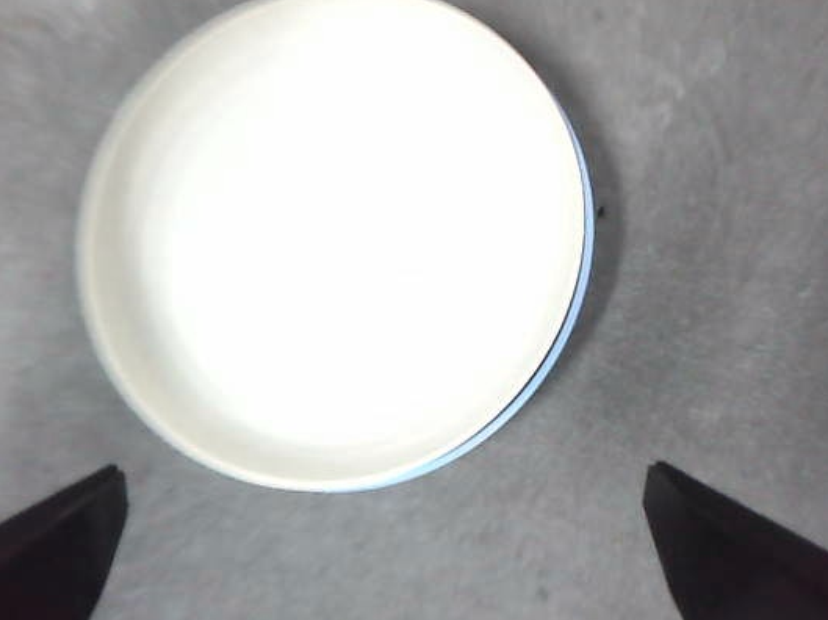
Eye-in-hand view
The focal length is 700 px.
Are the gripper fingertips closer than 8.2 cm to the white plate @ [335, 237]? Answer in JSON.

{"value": false}

